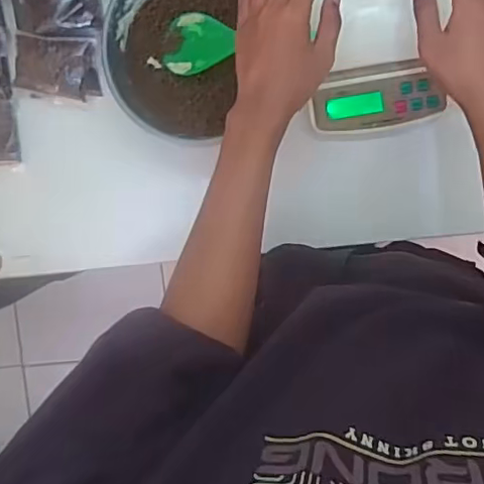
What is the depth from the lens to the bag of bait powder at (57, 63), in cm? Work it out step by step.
Opposite edges: (14, 68), (99, 68)
Actual size across the line of sight ≈ 9.9 cm
Size in pixels = 99 - 14 = 85 px
Focal length ≈ 570 px
Depth = focal length · actual size / size in pixels = 570 · 9.9 / 85 = 66.4 cm
